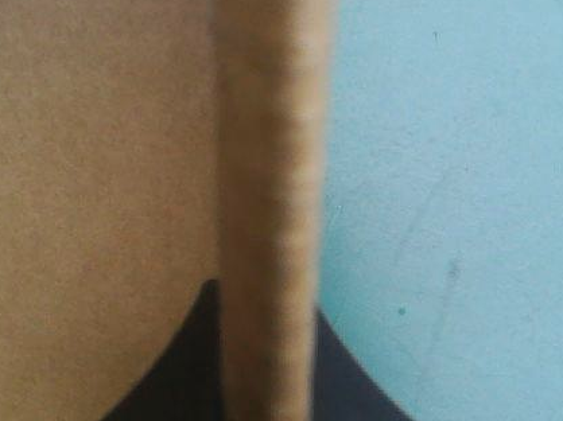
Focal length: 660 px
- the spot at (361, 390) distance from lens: 86 millimetres
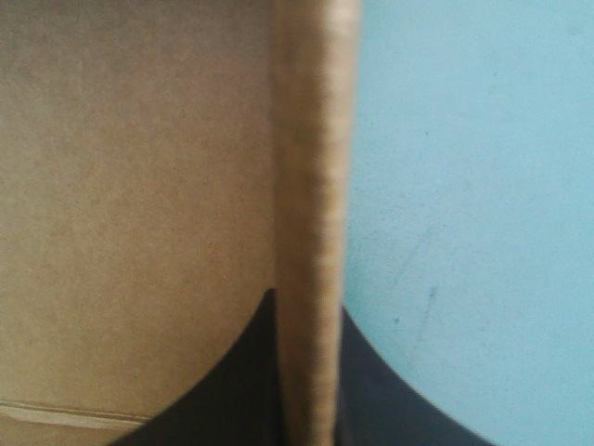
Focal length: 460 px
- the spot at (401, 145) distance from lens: 421 millimetres
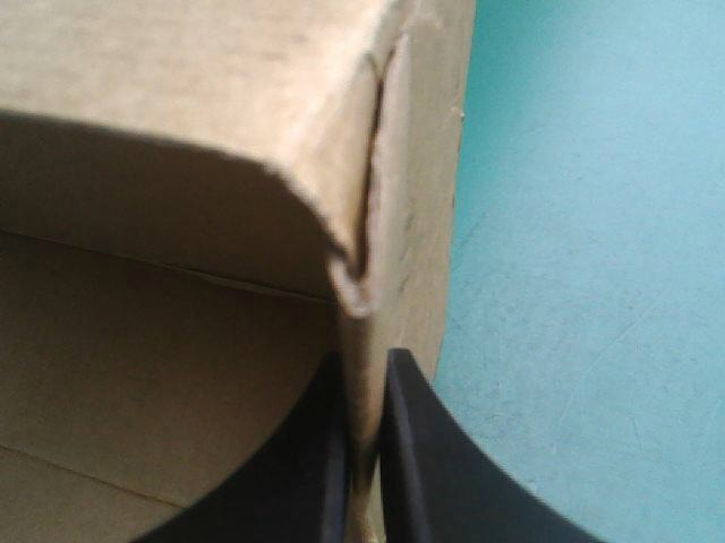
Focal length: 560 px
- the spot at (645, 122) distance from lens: 306 millimetres
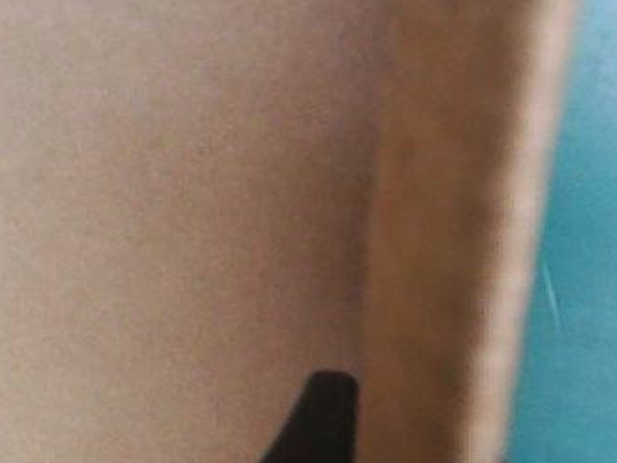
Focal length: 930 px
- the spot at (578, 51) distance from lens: 140 millimetres
